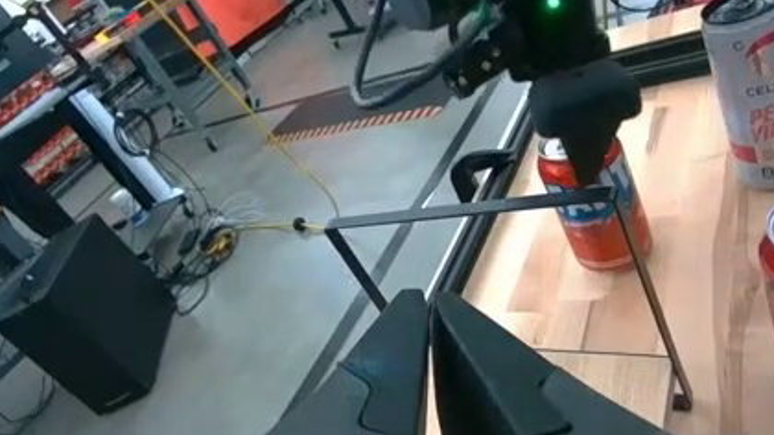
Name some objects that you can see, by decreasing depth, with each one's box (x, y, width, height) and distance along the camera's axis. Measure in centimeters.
- black floor mat: [267, 77, 186, 67]; 378.2 cm
- red soda can: [538, 138, 114, 133]; 47.7 cm

